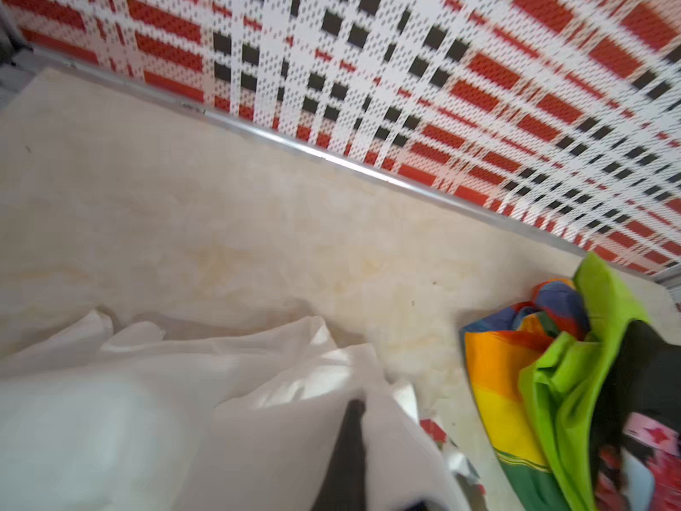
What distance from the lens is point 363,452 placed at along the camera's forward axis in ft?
0.228

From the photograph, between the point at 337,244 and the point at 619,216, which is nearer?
the point at 337,244

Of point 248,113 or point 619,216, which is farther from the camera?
point 619,216

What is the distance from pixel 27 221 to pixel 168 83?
223 millimetres

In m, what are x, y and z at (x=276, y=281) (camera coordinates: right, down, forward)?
(-0.064, 0.025, 0.304)

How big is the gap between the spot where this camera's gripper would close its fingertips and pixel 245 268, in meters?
0.232

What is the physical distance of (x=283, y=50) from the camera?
339 millimetres

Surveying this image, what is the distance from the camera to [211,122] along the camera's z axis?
0.370 meters

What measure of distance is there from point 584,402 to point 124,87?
57.2 cm

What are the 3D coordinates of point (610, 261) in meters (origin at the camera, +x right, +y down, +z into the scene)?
(0.606, 0.013, 0.587)

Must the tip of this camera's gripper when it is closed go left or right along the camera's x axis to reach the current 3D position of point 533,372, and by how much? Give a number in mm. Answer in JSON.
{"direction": "right", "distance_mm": 185}

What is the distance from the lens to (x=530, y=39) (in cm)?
29.6

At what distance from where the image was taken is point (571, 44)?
0.294 meters

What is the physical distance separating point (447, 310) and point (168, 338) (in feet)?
0.982

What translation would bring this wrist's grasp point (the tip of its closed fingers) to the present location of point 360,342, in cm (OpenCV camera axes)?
(1.4, 3.6, 20.8)

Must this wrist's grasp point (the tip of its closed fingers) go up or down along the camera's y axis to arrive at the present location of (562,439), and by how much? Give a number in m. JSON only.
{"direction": "down", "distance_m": 0.113}

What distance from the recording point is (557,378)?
0.267 m

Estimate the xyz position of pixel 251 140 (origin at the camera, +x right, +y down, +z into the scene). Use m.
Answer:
(-0.111, -0.137, 0.375)

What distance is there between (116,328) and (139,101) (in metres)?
0.246

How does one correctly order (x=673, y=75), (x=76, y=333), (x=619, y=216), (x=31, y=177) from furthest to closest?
(x=619, y=216)
(x=673, y=75)
(x=31, y=177)
(x=76, y=333)

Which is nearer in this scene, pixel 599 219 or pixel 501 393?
pixel 501 393

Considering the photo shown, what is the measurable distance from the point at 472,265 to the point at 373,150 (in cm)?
22.5

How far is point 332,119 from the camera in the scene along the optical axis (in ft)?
1.355

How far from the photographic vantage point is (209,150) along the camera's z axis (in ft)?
1.139

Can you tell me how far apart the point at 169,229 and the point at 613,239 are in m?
0.779

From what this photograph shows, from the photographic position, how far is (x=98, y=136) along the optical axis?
0.312m

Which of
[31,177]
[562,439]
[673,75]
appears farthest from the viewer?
[673,75]
